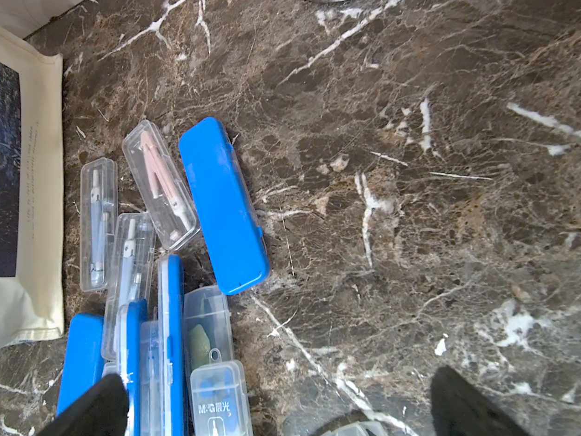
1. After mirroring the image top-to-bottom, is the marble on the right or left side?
Right.
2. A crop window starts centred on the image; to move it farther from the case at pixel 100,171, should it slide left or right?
Right.
